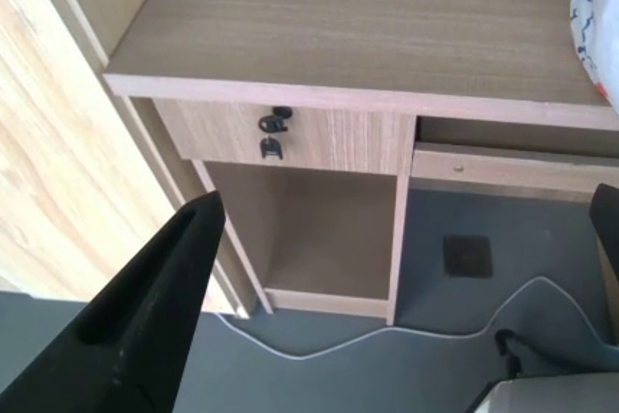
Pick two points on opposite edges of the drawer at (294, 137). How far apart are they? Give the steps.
Physical span ≈ 27.1 cm
Edge pixels: (168, 129), (411, 145)
Span in the image = sqrt((411 - 168)^2 + (145 - 129)^2) = 244 px
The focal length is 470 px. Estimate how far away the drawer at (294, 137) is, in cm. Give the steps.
Distance = focal length * physical span / span in the image = 470 * 27.1 / 244 = 52.2 cm
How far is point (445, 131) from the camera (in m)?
0.526
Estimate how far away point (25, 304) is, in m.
1.041
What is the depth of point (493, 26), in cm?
49.1
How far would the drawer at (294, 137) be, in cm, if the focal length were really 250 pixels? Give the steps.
Distance = focal length * physical span / span in the image = 250 * 27.1 / 244 = 27.8 cm
